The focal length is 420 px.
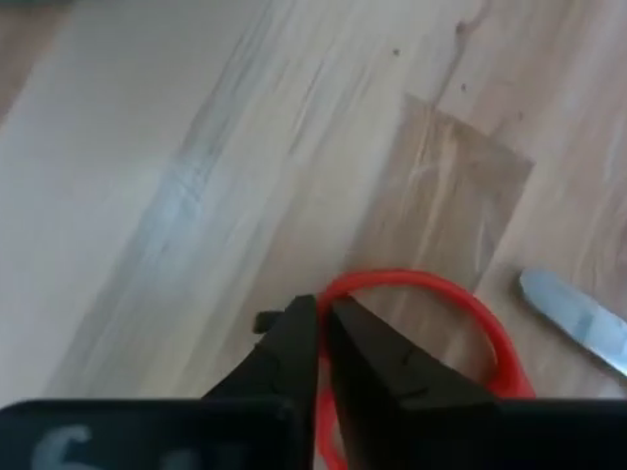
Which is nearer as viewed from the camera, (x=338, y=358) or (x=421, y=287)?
(x=338, y=358)

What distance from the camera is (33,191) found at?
0.326ft

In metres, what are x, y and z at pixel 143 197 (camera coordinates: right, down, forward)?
(-0.042, -0.009, 0.103)

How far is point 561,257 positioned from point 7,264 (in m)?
0.14

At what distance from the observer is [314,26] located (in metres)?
0.11

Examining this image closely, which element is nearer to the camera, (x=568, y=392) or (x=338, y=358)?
(x=338, y=358)

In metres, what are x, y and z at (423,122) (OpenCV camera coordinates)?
(0.029, -0.029, 0.112)

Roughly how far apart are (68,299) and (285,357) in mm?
63

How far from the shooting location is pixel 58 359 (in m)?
0.10

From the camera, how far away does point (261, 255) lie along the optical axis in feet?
0.35

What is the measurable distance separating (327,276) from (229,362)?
0.107 ft

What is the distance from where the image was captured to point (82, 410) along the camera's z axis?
3.3 cm

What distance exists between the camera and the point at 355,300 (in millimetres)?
101

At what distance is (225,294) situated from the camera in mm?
104

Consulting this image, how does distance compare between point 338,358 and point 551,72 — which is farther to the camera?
point 551,72

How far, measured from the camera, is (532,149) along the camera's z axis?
116 mm
